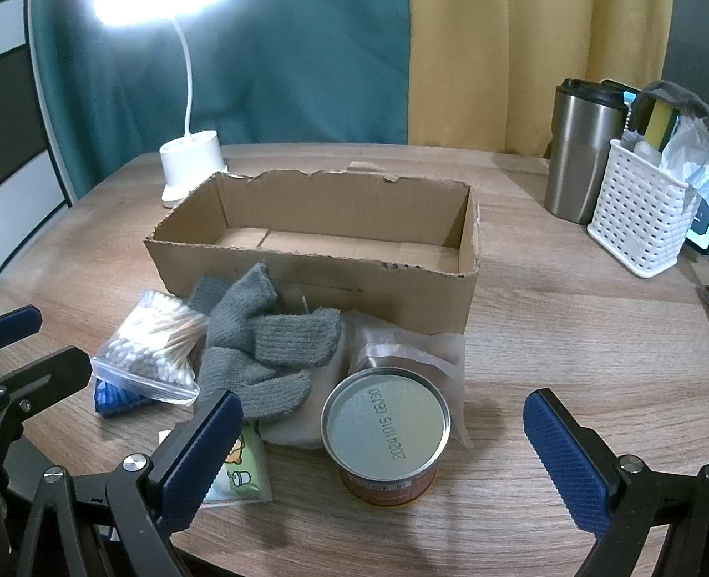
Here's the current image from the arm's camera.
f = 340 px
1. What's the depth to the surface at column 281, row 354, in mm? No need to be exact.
183
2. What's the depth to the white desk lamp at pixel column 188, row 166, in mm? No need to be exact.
431
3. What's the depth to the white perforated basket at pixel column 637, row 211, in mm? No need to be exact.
241
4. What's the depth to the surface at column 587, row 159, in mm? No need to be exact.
284
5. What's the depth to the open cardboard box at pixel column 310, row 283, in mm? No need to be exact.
222
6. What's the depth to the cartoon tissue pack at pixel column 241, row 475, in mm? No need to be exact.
151
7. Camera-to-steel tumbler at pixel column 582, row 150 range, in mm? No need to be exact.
283
